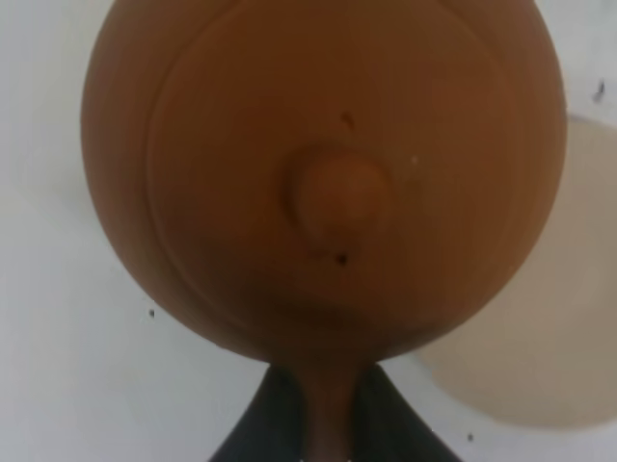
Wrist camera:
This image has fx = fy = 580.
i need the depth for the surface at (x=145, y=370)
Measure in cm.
27.1 cm
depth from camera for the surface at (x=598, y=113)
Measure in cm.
20.9 cm
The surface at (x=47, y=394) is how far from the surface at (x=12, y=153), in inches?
4.5 in
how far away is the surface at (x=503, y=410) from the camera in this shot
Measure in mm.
248 mm
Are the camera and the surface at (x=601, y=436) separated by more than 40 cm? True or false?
false
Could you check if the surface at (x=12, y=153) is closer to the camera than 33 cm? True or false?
true
